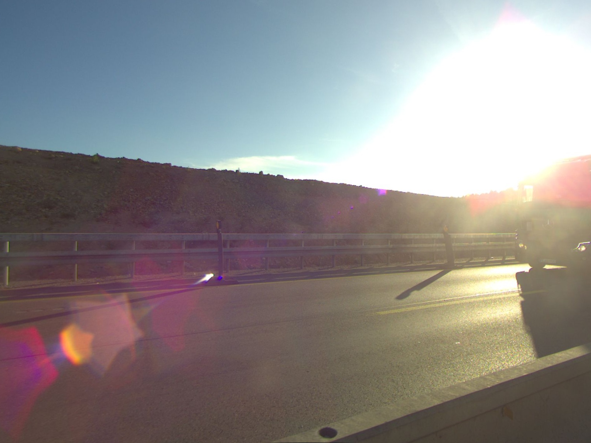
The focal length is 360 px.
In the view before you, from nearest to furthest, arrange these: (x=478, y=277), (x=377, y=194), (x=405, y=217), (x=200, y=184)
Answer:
(x=478, y=277)
(x=200, y=184)
(x=405, y=217)
(x=377, y=194)

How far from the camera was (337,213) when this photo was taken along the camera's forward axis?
22.0 meters

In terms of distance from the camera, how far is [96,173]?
1730 centimetres

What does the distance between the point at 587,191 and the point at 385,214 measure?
1195cm

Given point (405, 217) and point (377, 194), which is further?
point (377, 194)

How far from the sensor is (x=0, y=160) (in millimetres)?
15907

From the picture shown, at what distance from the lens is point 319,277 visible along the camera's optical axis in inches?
374

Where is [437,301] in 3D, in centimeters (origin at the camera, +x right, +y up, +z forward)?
(269, -145, 675)

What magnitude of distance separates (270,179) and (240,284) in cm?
1474

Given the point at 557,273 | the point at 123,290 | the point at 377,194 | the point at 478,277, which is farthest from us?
the point at 377,194

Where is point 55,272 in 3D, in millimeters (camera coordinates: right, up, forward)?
(-7259, -1498, 11368)

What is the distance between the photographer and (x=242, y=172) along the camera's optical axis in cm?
2263

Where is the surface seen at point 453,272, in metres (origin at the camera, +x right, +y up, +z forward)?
(4.83, -1.50, 10.89)

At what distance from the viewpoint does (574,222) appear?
1166 centimetres

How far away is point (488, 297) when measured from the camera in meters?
7.19

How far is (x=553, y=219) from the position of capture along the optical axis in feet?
37.1

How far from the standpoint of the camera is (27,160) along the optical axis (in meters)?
16.5

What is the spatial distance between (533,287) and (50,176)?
1822cm

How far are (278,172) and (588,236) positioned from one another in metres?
17.0

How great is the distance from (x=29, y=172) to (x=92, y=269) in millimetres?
6973

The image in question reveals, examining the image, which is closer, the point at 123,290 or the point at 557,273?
the point at 123,290

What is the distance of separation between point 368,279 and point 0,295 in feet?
25.1
